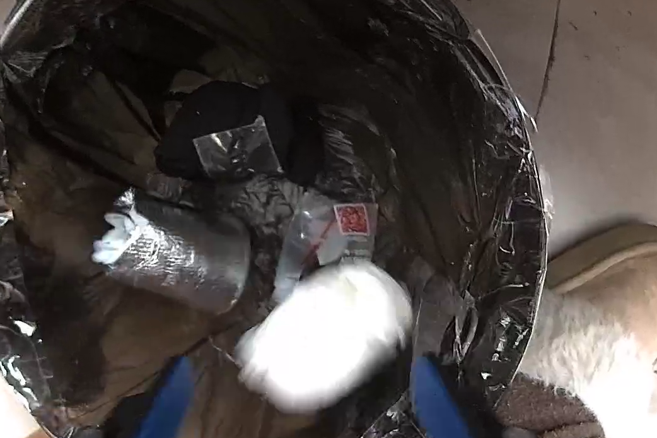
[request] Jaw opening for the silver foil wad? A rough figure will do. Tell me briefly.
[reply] roughly 2 inches
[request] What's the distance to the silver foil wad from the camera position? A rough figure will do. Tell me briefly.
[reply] 8 inches or so.
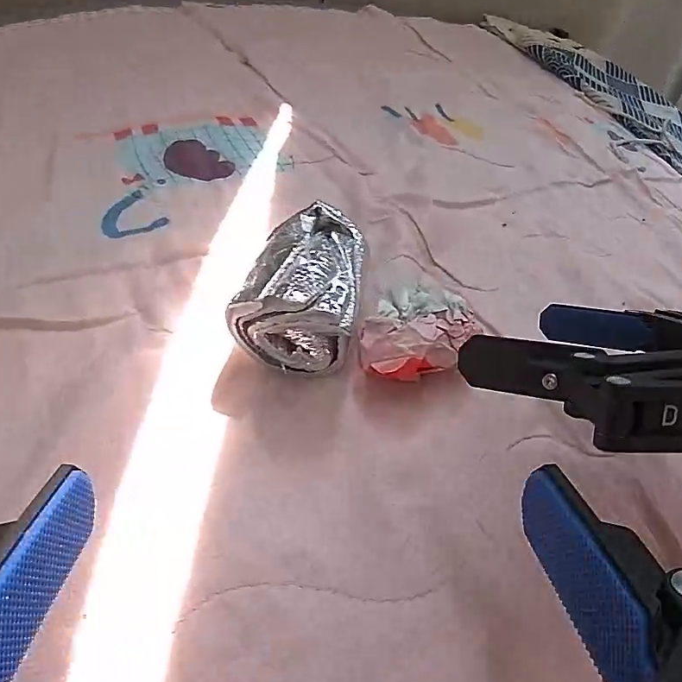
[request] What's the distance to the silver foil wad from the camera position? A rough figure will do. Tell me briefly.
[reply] 8 inches or so.
